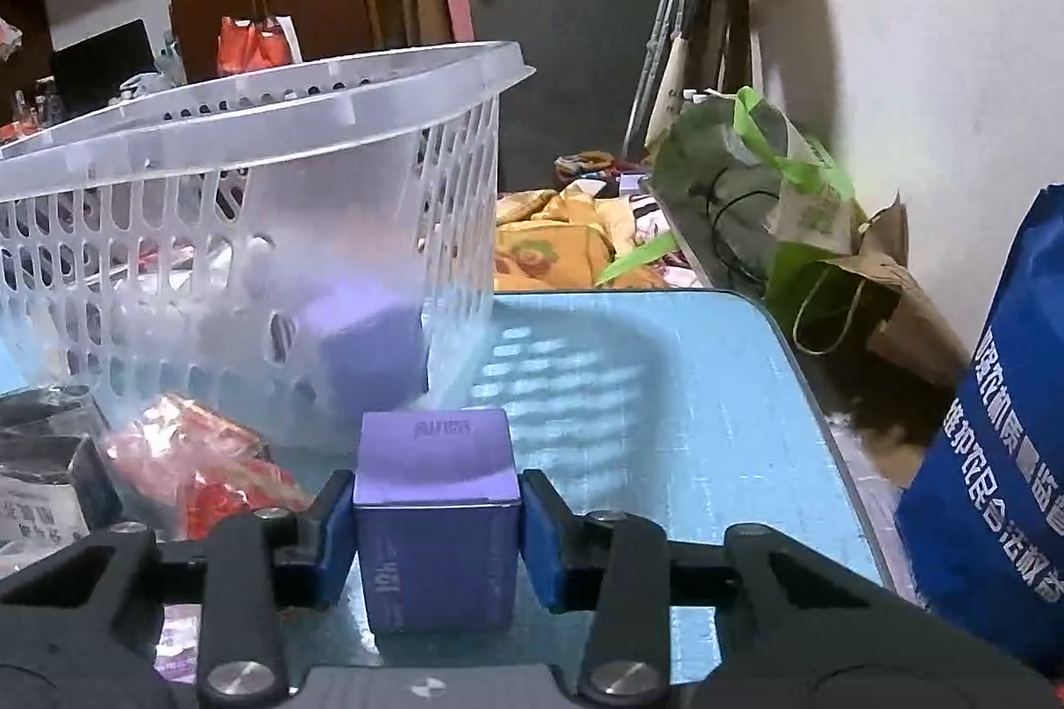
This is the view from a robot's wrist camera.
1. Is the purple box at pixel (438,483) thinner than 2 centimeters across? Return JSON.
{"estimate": false}
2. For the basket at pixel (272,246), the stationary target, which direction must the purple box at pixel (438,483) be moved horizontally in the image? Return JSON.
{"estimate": "left"}
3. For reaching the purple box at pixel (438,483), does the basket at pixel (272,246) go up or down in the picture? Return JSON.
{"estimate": "down"}
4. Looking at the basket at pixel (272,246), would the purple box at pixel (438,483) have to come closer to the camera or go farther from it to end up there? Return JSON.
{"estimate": "farther"}
